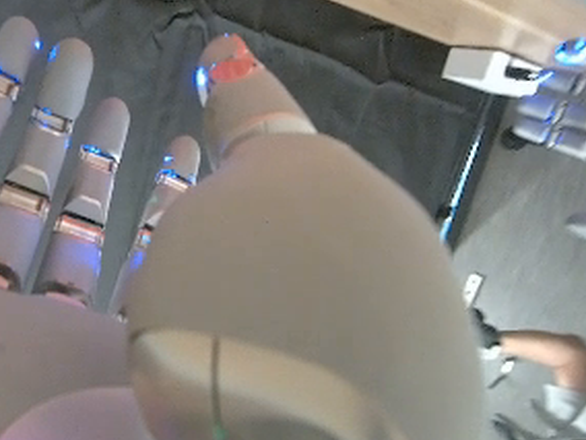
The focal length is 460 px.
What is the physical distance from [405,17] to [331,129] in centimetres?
21.0

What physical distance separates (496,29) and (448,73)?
0.601ft

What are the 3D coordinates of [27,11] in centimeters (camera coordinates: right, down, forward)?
(-27.2, -20.3, 41.2)

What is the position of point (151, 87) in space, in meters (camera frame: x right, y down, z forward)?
(-0.177, -0.156, 0.553)

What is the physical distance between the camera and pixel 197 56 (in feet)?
1.92

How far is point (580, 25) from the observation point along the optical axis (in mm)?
583

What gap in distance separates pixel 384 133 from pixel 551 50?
0.27 meters

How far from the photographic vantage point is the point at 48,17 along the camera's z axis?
42.9cm

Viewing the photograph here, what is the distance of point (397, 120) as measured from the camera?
3.142 ft

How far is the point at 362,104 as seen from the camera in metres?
0.87

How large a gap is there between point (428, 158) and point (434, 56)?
204 mm

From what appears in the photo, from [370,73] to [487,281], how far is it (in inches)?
60.85

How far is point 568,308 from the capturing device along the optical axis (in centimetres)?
208.8

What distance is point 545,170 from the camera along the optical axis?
2107 mm

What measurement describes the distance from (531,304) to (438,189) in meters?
1.17

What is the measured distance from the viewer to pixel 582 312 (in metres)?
2.07

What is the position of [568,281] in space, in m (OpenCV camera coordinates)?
(0.940, 0.195, 2.093)

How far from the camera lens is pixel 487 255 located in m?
2.20
